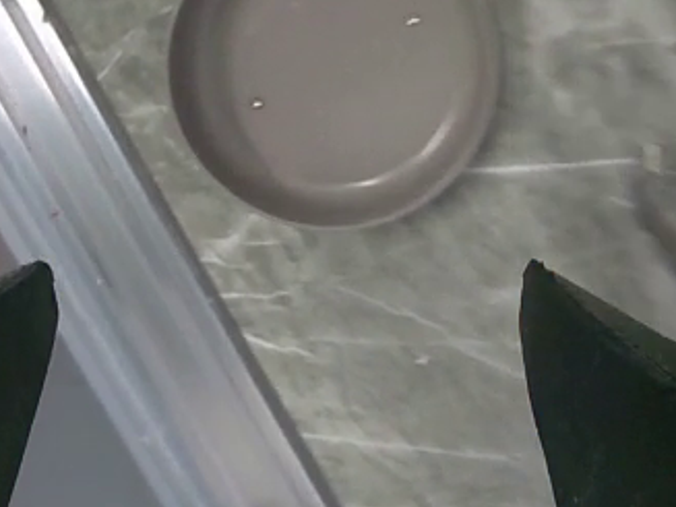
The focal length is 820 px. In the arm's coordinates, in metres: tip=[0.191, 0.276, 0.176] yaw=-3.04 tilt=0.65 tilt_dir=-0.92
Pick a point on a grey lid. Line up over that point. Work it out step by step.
Grey lid: pixel (333, 65)
Going straight down, the gripper lands at: (467, 99)
Offset right in the image: about -0.048 m
Offset up in the image: about 0.010 m
Image right, in the arm's axes = (cos(yaw), sin(yaw)) = (cos(-3.04), sin(-3.04)) = (-0.995, -0.101)
Image up, in the arm's axes = (-sin(yaw), cos(yaw)) = (0.101, -0.995)
Move = offset right * image right + offset up * image up = -0.048 * (-0.995, -0.101) + 0.010 * (0.101, -0.995) = (0.049, -0.005) m
New position = tip + move = (0.191, 0.276) + (0.049, -0.005) = (0.240, 0.271) m
Distance to move = sqrt(0.049^2 + (-0.005)^2) = 0.049 m
Lined up before the move (within 0.02 m)? 0.049 >= 0.02, so no
